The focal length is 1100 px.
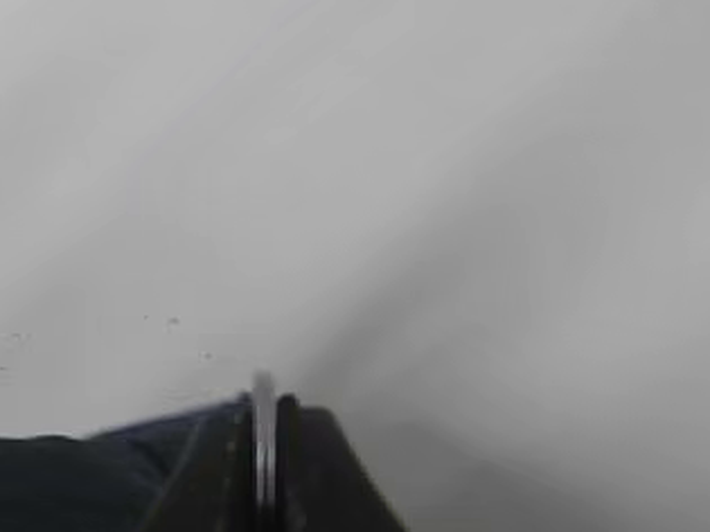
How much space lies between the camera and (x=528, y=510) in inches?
11.96

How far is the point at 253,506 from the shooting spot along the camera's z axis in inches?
3.78

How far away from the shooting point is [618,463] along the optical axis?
0.300 metres

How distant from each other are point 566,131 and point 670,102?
1.27 inches

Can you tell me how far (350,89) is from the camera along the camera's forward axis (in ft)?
1.364

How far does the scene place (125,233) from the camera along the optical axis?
433 mm

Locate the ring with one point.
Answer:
[264, 411]

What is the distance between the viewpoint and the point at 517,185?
359 millimetres

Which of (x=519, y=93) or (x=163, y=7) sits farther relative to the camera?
(x=163, y=7)

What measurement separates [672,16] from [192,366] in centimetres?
19.7

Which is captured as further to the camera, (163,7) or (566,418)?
(163,7)

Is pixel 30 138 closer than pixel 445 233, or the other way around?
pixel 445 233

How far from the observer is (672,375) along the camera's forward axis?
0.305 metres

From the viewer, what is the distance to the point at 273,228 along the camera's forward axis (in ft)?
1.305

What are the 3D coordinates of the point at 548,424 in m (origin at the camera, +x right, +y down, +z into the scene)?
(0.054, 0.044, 0.313)

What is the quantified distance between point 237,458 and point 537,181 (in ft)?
0.879

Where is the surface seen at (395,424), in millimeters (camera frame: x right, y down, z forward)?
(12, 48, 336)
